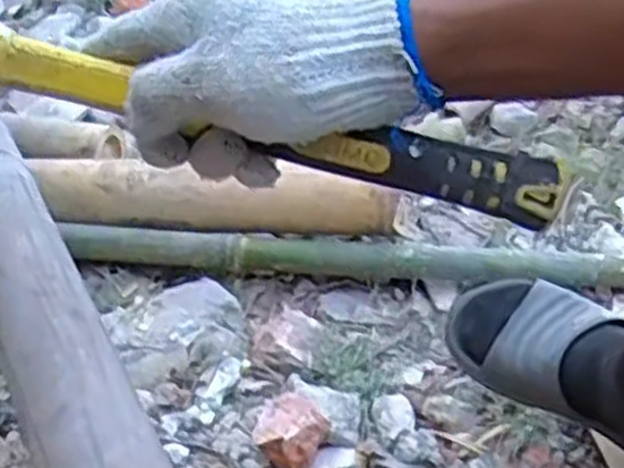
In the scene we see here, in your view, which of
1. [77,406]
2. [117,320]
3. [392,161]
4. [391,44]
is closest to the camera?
[391,44]

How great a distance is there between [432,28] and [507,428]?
0.519 meters

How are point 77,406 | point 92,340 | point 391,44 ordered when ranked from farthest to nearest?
1. point 92,340
2. point 77,406
3. point 391,44

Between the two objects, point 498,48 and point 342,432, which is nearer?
point 498,48

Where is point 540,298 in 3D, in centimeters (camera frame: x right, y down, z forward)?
(19.4, 5.5, 73.3)

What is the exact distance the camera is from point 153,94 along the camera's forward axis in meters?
0.340

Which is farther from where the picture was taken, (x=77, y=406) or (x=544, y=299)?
(x=544, y=299)

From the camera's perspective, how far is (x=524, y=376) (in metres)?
0.731

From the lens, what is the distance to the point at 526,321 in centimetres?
73.1

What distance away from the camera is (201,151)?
14.90 inches

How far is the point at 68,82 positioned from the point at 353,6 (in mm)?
143

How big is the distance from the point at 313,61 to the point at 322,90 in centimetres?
1.2

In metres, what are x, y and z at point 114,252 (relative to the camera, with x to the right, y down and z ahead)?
(-0.214, 0.020, 0.928)

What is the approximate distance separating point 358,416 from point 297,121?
496mm

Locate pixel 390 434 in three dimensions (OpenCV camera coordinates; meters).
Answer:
(0.070, 0.179, 0.773)

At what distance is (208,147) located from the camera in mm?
375

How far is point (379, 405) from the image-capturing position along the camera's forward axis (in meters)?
0.798

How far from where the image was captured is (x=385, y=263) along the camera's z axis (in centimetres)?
92.0

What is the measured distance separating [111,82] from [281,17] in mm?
97

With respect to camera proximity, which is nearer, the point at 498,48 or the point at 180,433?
the point at 498,48

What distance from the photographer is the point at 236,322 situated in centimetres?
88.3

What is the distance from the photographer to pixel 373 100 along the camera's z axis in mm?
341

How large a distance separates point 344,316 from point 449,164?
560mm
